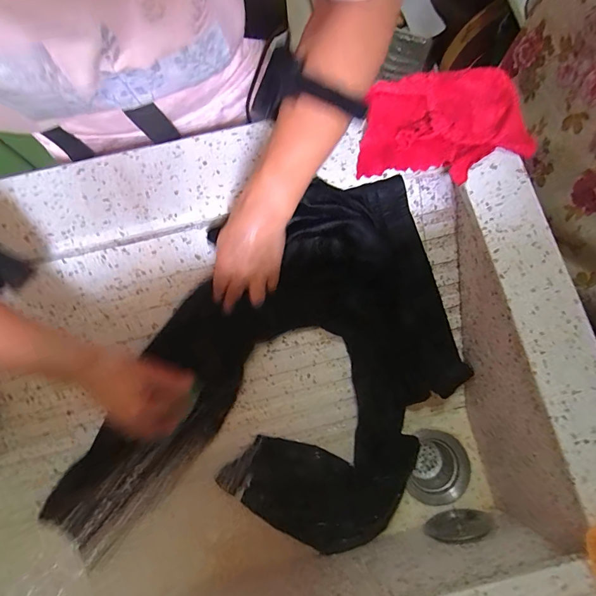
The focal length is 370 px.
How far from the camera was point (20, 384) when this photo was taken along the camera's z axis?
1.586ft

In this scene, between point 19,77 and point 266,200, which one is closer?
point 19,77

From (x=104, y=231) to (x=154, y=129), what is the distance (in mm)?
137

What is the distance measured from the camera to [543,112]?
532mm

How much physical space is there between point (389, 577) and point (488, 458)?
8.62 inches

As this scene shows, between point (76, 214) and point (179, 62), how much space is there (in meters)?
0.253

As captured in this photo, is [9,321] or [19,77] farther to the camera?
[9,321]

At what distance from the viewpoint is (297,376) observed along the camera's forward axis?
1.734 feet

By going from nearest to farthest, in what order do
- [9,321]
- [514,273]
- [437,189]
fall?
[9,321]
[514,273]
[437,189]

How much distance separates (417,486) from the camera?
57.1cm

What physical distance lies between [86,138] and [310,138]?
313mm

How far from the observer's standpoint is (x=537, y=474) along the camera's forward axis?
16.77 inches

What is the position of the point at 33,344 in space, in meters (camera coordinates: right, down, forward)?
(-0.254, 0.045, 0.353)

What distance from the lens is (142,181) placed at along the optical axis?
0.444 m

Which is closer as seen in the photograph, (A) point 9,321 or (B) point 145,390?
(A) point 9,321

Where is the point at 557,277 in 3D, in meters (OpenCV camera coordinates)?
(0.283, -0.022, 0.401)

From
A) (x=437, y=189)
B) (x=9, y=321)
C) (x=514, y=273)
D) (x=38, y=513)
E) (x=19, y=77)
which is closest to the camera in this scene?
(x=19, y=77)

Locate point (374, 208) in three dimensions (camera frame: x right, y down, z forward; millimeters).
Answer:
(92, -107, 440)

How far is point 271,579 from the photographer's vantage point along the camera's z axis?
18.68 inches

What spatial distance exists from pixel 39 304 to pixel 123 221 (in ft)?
0.494

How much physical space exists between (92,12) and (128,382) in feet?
1.090

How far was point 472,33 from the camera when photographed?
100.0 cm

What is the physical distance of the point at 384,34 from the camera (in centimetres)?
29.9
